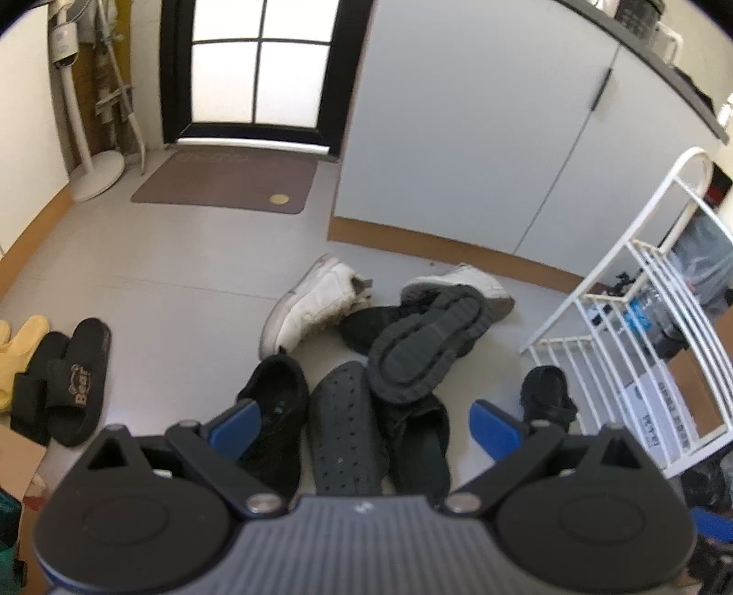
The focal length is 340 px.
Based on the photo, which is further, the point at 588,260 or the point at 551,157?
the point at 588,260

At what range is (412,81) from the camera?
51.7 cm

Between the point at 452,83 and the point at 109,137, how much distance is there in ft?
4.082

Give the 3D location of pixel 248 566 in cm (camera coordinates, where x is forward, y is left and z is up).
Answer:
(4.0, 1.8, -3.8)

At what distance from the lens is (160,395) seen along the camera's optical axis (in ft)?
1.690

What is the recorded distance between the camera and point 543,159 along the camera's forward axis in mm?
618

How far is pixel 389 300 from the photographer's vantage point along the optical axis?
76.5 centimetres

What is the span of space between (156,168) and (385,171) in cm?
88.2

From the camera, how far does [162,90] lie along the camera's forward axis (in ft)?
2.809

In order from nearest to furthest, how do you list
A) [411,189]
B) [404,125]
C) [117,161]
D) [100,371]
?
[100,371]
[404,125]
[411,189]
[117,161]

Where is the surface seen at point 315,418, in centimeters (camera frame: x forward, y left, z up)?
(50.7, 7.8, -14.9)

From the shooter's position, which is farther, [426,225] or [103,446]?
[426,225]

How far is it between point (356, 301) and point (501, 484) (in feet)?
2.002

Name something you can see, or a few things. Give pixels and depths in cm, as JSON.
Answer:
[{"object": "sole-up dark clog", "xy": [346, 430], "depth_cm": 46.9}, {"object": "brown doormat", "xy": [225, 182], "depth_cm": 94.7}, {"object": "black fuzzy shoe", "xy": [274, 412], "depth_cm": 47.7}, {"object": "black sneaker", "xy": [425, 347], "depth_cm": 51.1}]

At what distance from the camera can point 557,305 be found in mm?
897

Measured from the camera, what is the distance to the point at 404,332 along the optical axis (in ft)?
1.702

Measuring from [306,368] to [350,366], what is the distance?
0.341 feet

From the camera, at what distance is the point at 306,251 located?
31.99 inches
